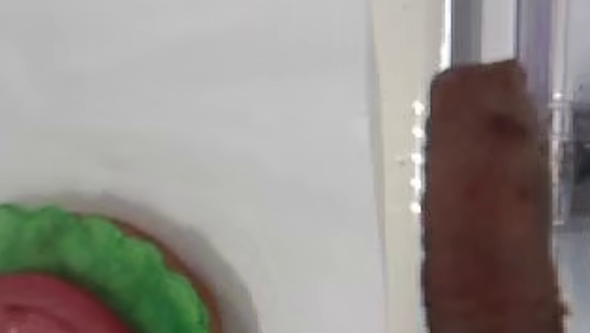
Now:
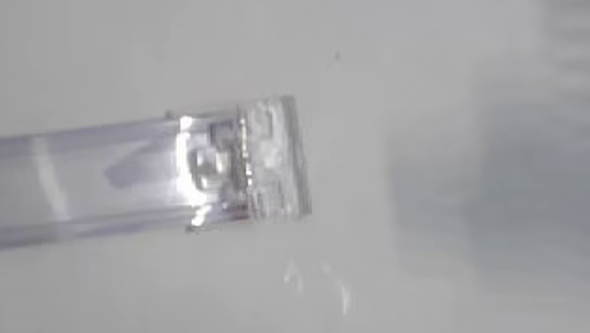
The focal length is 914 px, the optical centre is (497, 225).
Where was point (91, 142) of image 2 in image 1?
out of view
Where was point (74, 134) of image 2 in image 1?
out of view
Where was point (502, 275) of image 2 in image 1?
out of view
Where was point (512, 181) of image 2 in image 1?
out of view
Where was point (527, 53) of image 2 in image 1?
out of view
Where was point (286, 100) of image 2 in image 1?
out of view
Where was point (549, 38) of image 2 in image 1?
out of view
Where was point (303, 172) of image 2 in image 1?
out of view
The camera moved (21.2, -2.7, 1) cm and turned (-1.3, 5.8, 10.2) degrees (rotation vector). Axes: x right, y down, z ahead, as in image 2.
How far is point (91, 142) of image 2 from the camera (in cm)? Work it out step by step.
Same point in image 1: out of view, so can't triangulate
Depth ≈ 28.2 cm
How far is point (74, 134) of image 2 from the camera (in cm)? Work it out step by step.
Same point in image 1: out of view, so can't triangulate
Depth ≈ 28.1 cm
